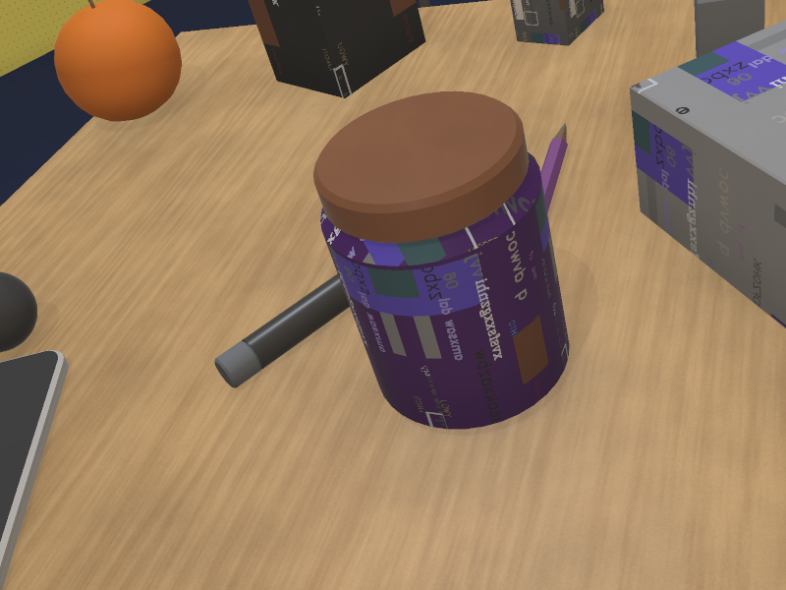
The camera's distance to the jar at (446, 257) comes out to 0.27 m.
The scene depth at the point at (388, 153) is 0.29 m.
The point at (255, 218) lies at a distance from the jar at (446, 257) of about 0.23 m.
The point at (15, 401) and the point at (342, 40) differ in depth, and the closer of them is the point at (15, 401).
